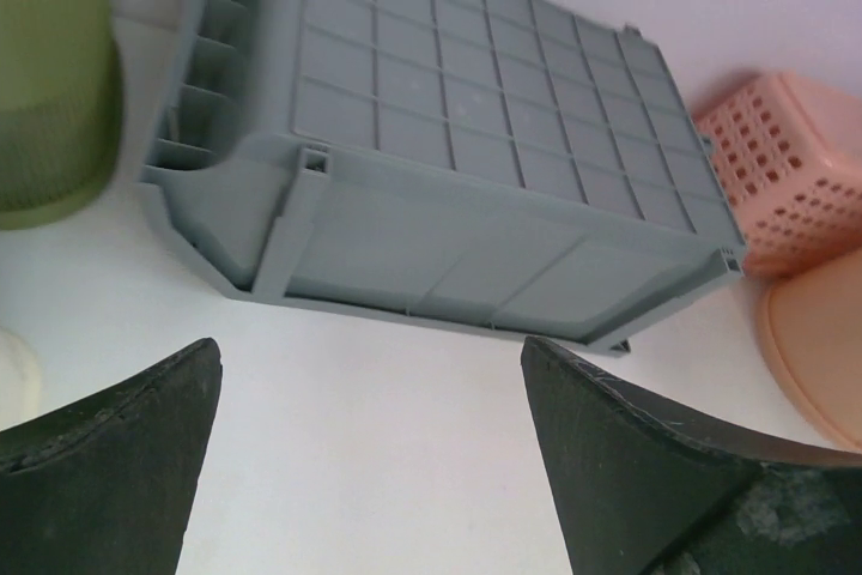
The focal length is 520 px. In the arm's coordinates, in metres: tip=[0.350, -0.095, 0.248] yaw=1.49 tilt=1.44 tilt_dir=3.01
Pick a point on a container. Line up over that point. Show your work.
Container: pixel (490, 180)
Spot straight below the gripper: (250, 495)
Error right in the picture ≈ 0.100 m
Error up in the picture ≈ 0.158 m
Picture right, in the arm's axes = (cos(yaw), sin(yaw)) = (cos(1.49), sin(1.49)) = (0.081, 0.997)
Picture up, in the arm's axes = (-sin(yaw), cos(yaw)) = (-0.997, 0.081)
Move = error right · picture right + error up · picture up = 0.100 · (0.081, 0.997) + 0.158 · (-0.997, 0.081) = (-0.149, 0.112) m
Target = tip + move = (0.350, -0.095) + (-0.149, 0.112) = (0.201, 0.017) m
Length of the move = √((-0.149)² + 0.112²) = 0.186 m
Lined up before moving (within 0.02 m)? 0.186 ≥ 0.02, so no
